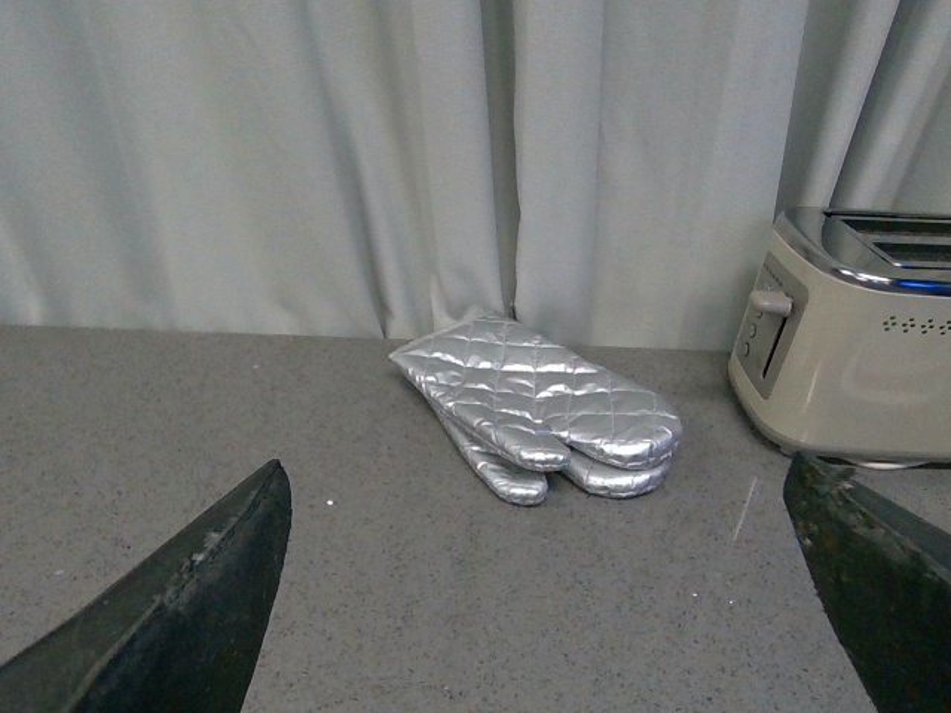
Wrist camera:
fingertip-to-silver quilted oven mitts seen at (535, 407) distance: 44.4 cm
